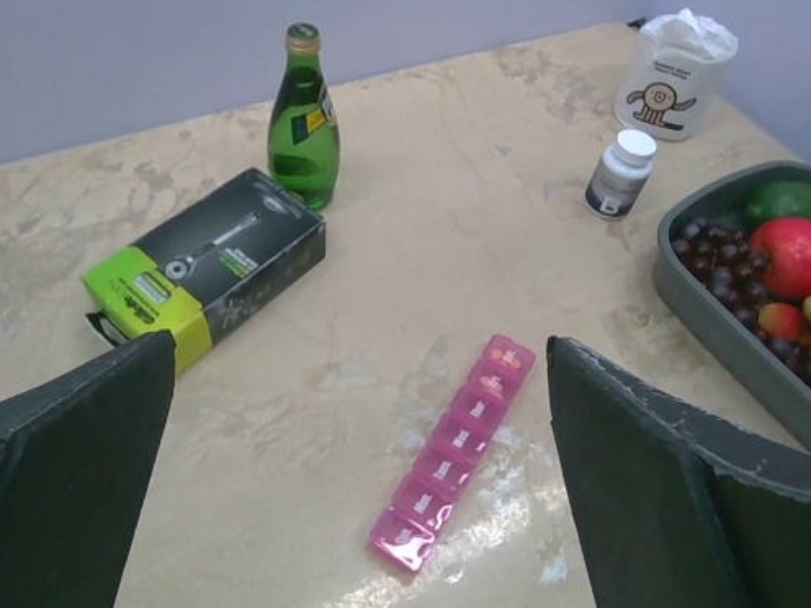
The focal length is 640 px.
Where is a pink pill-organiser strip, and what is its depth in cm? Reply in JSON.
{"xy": [409, 523], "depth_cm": 42.9}
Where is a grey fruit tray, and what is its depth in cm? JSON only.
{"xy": [802, 412], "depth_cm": 49.6}
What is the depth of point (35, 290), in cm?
54.5
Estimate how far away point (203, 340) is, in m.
0.504
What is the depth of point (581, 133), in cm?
75.8
